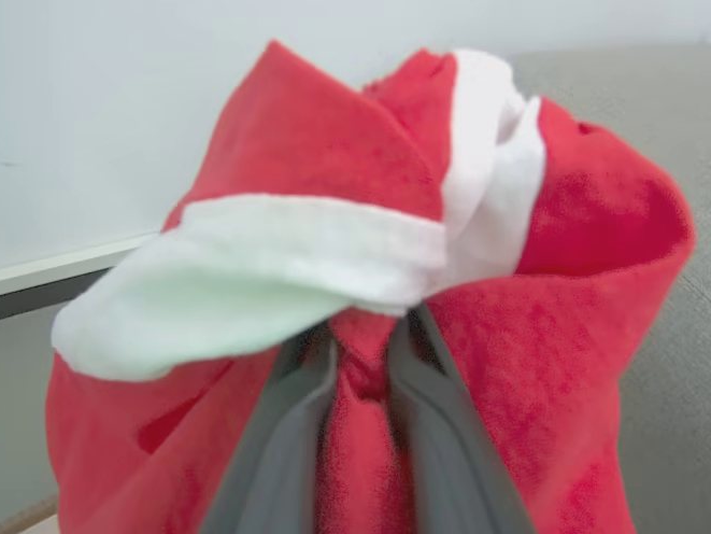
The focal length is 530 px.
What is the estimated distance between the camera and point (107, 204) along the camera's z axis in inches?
21.18

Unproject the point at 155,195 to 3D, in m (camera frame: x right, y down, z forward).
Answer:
(-0.217, -0.078, 0.565)

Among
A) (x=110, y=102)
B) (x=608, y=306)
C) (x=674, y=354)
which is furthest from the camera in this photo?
(x=110, y=102)

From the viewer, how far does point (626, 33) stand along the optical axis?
33.45 inches

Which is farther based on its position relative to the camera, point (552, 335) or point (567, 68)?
point (567, 68)

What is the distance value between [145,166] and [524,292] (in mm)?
516

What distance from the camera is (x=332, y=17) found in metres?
0.530

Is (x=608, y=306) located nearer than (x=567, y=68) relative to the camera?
Yes

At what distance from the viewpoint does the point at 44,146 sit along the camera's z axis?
17.95 inches

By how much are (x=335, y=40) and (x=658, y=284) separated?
0.529 meters

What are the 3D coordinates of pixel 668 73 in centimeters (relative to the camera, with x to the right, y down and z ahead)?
(32.8, -20.3, 54.0)

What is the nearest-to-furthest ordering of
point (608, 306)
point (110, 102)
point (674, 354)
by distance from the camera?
point (608, 306) → point (674, 354) → point (110, 102)

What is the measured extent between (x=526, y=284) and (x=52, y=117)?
475mm

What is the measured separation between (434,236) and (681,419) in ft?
1.234

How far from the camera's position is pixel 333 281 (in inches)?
3.16

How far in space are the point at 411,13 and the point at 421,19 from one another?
19 mm

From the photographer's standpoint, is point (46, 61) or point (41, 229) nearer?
point (46, 61)

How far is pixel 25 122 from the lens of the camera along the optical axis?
43.0cm

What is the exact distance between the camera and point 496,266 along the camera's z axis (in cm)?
9.3

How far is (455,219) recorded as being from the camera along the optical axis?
8.7cm

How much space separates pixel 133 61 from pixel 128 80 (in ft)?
0.057

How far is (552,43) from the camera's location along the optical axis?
2.520 ft

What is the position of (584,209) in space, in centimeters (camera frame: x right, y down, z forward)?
(3.9, -1.0, 8.9)
